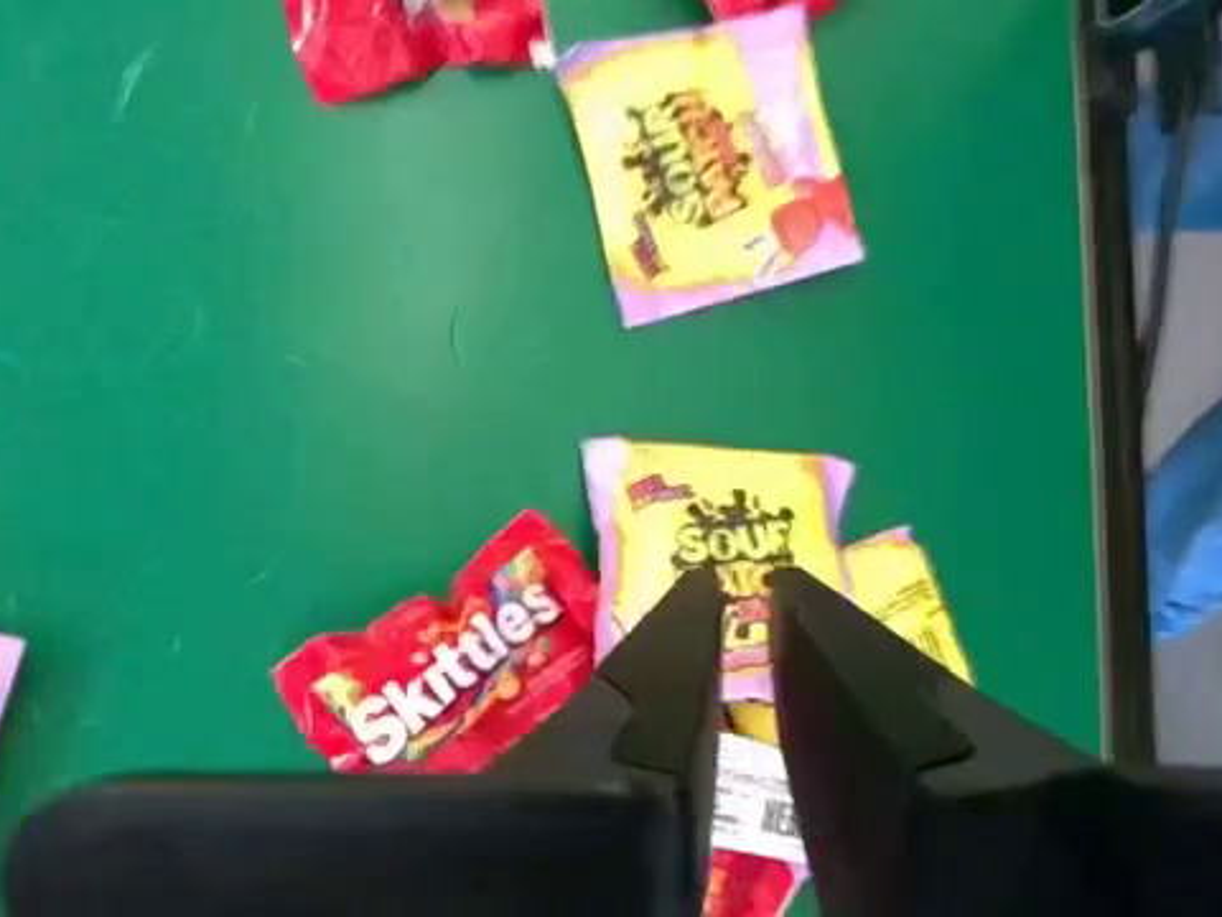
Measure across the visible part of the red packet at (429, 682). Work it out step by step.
Actual size ≈ 7.7 cm
Endpoints: (318, 750), (595, 584)
Size in the image = √((595 - 318)² + (750 - 584)²) = 323 px
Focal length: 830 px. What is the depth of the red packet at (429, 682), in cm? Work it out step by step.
Depth = focal length × actual size / size in the image = 830 × 7.7 / 323 = 19.8 cm
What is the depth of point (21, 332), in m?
0.195
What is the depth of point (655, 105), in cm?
24.4
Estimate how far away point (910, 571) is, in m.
0.260
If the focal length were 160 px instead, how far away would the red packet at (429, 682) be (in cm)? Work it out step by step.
Depth = focal length × actual size / size in the image = 160 × 7.7 / 323 = 3.8 cm
